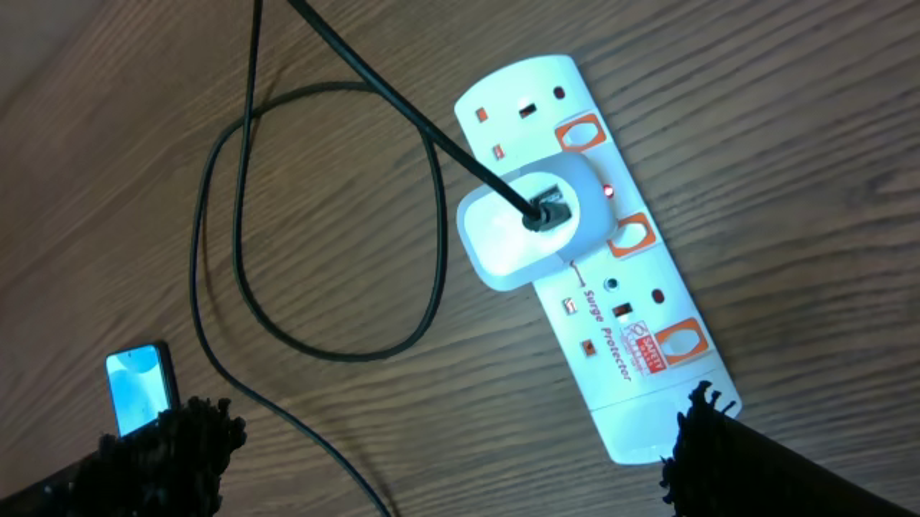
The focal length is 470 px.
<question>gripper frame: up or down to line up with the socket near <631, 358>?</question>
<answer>down</answer>
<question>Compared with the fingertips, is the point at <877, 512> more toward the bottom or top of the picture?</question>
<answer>bottom</answer>
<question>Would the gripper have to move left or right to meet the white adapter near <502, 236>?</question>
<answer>right</answer>
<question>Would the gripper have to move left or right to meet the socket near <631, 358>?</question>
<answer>right</answer>
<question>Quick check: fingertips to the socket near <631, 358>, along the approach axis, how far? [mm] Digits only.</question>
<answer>109</answer>
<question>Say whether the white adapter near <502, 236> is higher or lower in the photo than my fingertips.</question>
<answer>higher</answer>
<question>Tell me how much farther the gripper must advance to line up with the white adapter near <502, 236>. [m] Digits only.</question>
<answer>0.123</answer>
